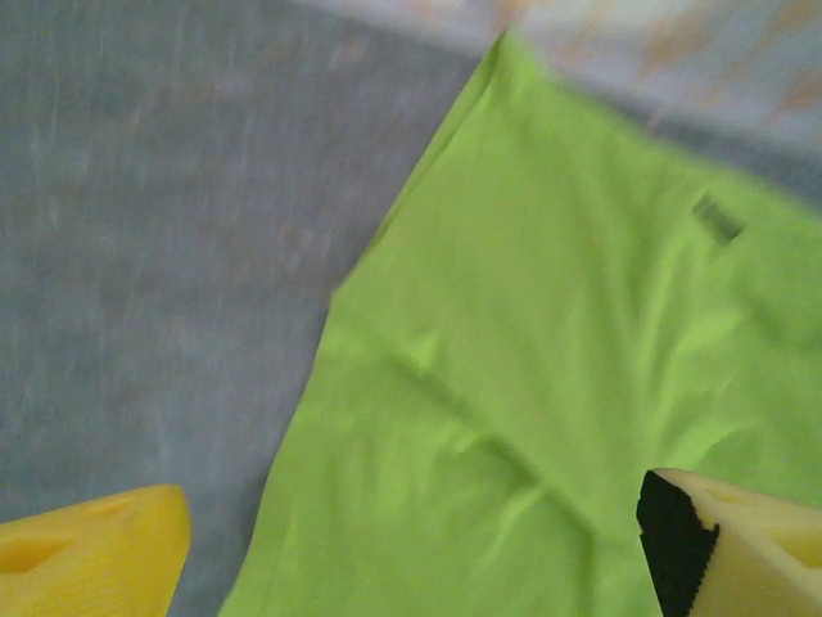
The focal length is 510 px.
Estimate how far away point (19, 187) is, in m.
0.32
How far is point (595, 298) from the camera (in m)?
0.38
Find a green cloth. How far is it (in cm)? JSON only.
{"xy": [581, 307], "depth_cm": 37.4}
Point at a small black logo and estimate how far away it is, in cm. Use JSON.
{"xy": [707, 211], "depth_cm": 42.7}
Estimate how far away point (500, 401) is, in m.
0.34
